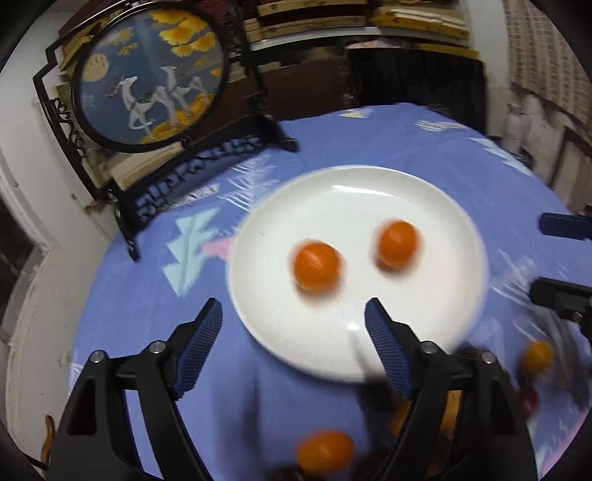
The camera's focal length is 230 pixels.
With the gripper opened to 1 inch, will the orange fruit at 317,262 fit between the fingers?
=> no
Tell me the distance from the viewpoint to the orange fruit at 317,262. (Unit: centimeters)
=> 18.4 centimeters
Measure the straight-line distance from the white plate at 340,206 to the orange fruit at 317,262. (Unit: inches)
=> 4.9 inches
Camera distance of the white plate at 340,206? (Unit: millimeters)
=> 283 millimeters
